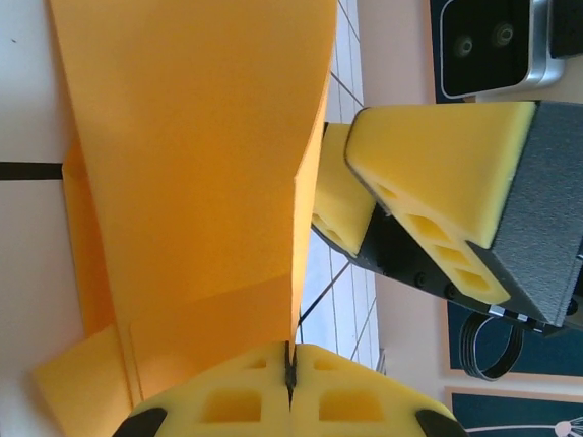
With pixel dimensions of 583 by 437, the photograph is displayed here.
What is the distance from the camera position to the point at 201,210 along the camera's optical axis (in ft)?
0.347

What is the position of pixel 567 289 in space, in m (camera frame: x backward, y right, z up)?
(-0.097, 0.067, -0.017)

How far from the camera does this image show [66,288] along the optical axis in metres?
0.097

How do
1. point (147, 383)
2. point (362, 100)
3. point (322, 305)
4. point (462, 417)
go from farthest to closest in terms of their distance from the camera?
point (462, 417) > point (362, 100) > point (322, 305) > point (147, 383)

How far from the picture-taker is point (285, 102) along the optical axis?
100mm

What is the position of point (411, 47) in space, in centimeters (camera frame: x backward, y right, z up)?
(-66.0, 19.8, 28.1)

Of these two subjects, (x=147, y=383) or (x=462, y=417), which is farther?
(x=462, y=417)

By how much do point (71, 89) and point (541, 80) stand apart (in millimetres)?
161

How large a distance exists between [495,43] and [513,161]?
10.1 cm

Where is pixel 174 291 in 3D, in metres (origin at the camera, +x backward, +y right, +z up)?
(-0.108, -0.032, -0.020)

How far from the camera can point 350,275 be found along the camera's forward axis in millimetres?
455

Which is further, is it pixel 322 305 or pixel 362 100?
pixel 362 100

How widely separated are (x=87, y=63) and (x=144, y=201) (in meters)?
0.037

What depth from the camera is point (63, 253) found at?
97 millimetres

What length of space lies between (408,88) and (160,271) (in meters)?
0.646

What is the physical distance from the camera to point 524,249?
0.090 metres

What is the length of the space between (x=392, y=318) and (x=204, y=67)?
67.2 centimetres

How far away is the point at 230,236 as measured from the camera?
10.6cm

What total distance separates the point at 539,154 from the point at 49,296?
0.115m

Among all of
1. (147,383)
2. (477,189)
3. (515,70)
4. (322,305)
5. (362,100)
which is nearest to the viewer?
(477,189)

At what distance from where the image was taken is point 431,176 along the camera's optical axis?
92 mm

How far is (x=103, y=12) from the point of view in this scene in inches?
3.85

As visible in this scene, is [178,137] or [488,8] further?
[488,8]
